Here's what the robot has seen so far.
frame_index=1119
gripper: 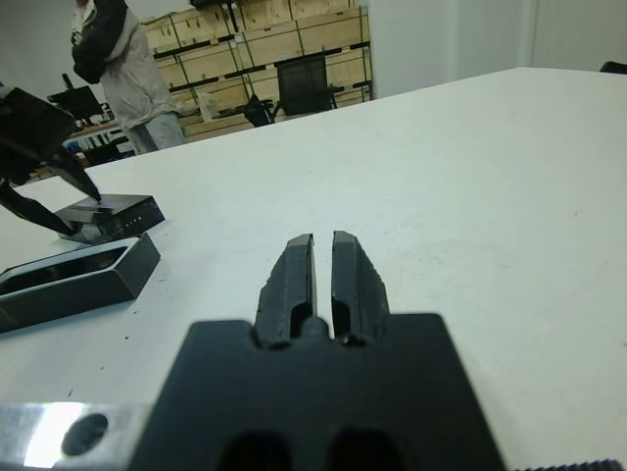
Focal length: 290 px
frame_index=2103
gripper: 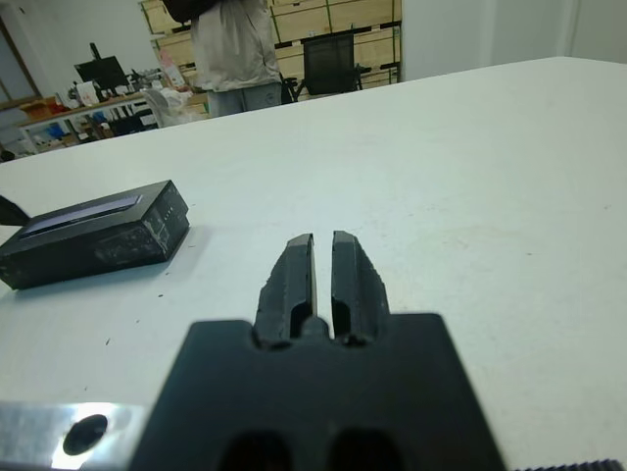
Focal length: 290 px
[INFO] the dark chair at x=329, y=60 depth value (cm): 228.2
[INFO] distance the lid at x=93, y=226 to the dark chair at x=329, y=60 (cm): 258.0
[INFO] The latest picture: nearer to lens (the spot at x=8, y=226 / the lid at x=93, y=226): lid at x=93, y=226
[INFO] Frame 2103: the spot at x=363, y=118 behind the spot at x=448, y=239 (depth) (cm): 28.5
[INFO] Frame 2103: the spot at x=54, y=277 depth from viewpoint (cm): 18.6
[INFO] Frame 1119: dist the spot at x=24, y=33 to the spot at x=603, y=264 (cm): 451.6
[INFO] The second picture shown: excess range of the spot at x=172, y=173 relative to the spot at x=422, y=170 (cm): 10.4
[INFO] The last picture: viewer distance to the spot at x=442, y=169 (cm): 25.3
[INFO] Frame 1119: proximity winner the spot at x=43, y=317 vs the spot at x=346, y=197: spot at x=43, y=317
